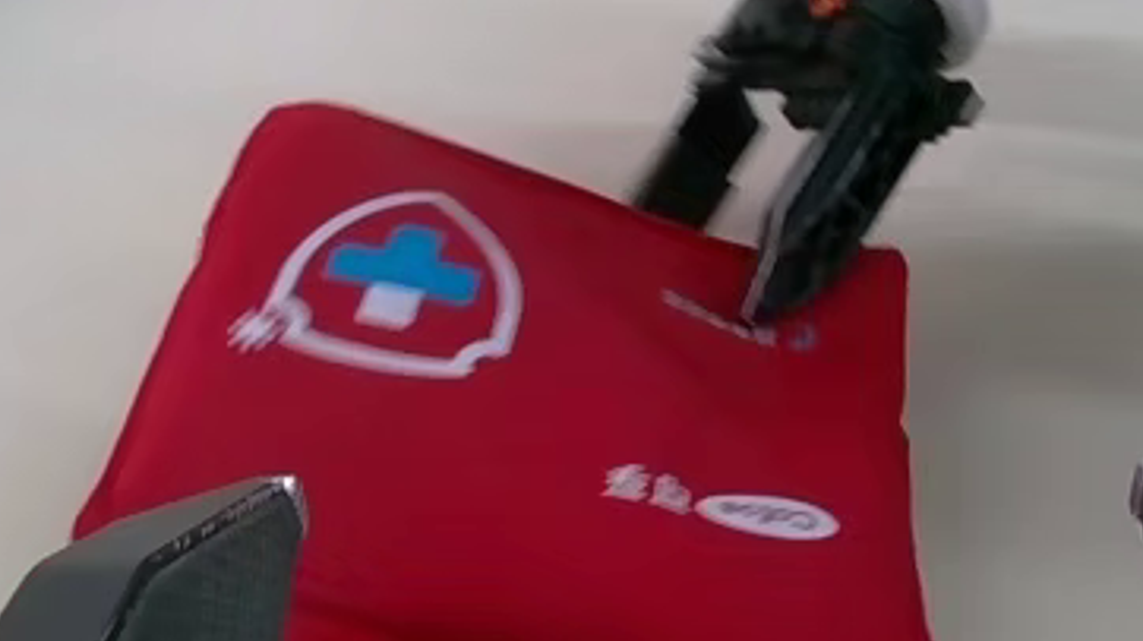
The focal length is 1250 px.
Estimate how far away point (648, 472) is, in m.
0.26
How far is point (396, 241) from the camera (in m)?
0.28
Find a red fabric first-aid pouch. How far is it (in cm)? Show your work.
Location: (610, 513)
Edge pixels: (149, 366), (912, 566)
Size in the image = sqrt((912 - 149)^2 + (566 - 366)^2) = 789 px
True size: about 16.3 cm
Distance = focal length * true size / size in the image = 1250 * 16.3 / 789 = 25.8 cm
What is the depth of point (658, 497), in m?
0.25
